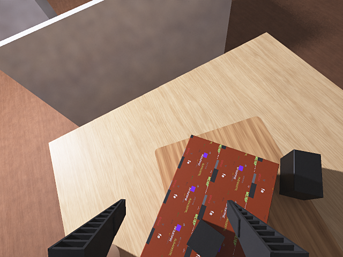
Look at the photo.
Query: Estimate the camera's range to the box seen at [208, 196]. I need it in metres. No need to be exact. Use a full sentence.
Result: In camera coordinates, the box seen at [208, 196] has a depth of 0.26 metres.
Query: What is the depth value of the block seen at [205, 240], in metres? No need to be exact. Use a full sentence.
Result: The block seen at [205, 240] appears at a camera distance of 0.21 metres.
Query: How far does point [85, 173] lie from the point of view of this shot, in metres? No need to be exact. Use a full sentence.
Result: In this image, the depth of point [85, 173] is roughly 0.41 metres.
Query: camera-to-point [137, 209] minus camera-to-point [266, 178], in metres? No need to be exact. Use a full sentence.
Result: Taking point [266, 178] as the reference, point [137, 209] is farther away by 0.10 metres.
Query: what is distance between the block seen at [205, 240] and the box seen at [208, 196]
I need it in metres. No need to be exact. Use a full sentence.
Result: distance from the block seen at [205, 240] to the box seen at [208, 196] is roughly 0.06 metres
Query: Please identify which of point [138, 30] and point [127, 217] is nearest the camera. Use a full sentence.
Result: In the comparison between point [138, 30] and point [127, 217], the closer to the camera is point [127, 217].
Query: Report the depth value at point [297, 125]. I need it in metres. No need to be exact. Use a full sentence.
Result: From the viewpoint of this photo, point [297, 125] is 0.38 metres away.
Query: What's the distance to point [36, 27] from the camera position, in metres? No need to be exact. Use a full sentence.
Result: Looking through the camera, point [36, 27] is about 0.42 metres away.
